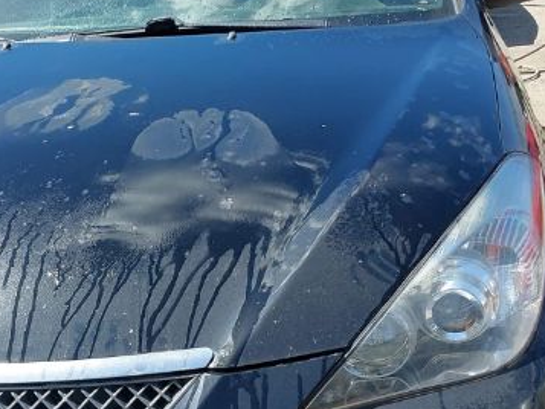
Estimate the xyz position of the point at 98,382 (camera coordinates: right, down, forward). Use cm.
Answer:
(-26, 27, 146)

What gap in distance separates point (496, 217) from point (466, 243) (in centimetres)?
10

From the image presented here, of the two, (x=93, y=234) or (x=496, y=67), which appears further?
(x=496, y=67)

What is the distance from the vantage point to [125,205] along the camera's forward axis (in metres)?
1.76

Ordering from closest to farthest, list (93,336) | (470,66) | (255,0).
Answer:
(93,336) < (470,66) < (255,0)

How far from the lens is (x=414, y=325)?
5.24 feet

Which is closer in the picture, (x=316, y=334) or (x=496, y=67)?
(x=316, y=334)

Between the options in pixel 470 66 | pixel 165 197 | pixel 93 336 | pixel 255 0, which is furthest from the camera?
pixel 255 0

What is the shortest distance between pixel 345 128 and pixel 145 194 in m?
0.45

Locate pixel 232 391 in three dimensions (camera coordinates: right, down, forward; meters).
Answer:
(-0.06, 0.28, 1.46)

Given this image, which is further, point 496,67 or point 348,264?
point 496,67

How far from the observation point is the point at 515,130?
6.80 ft

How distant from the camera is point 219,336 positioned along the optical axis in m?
1.51

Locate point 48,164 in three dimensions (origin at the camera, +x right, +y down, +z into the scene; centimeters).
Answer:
(-44, -8, 189)

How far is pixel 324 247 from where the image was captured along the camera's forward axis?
1.66 m

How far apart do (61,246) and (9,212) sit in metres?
0.16

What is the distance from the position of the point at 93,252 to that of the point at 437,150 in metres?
0.70

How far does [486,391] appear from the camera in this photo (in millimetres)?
1571

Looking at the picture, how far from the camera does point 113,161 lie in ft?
6.22

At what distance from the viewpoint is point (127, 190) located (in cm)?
181

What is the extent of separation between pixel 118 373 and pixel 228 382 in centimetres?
17

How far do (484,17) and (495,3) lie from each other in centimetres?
54

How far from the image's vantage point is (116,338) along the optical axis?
4.93ft
